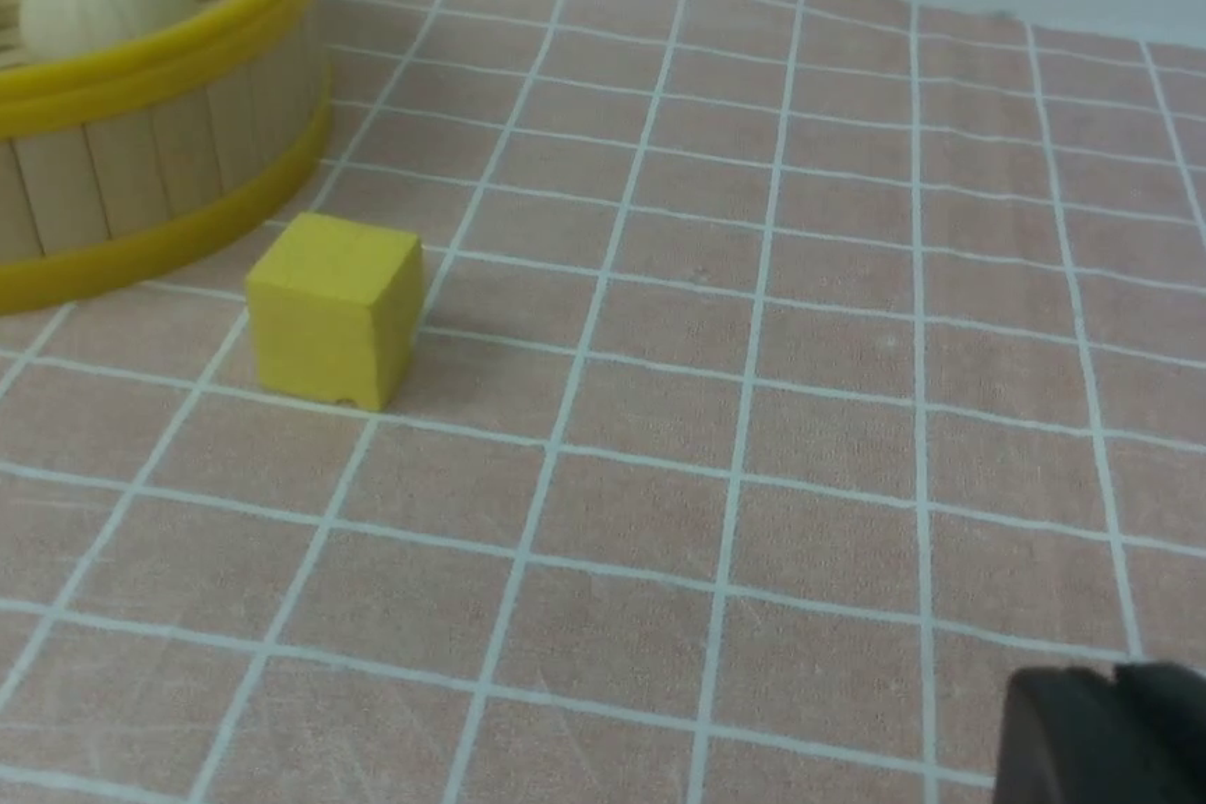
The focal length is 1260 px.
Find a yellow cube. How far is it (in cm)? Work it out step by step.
Position in the image: (332, 284)
Endpoints: (312, 398), (349, 222)
Size in the image = sqrt((349 - 312)**2 + (398 - 222)**2) = 180 px
True size ~ 4.7 cm
Depth = focal length * true size / size in the image = 1260 * 4.7 / 180 = 32.9 cm
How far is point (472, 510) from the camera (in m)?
0.313
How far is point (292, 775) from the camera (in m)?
0.255
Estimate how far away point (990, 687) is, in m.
0.281
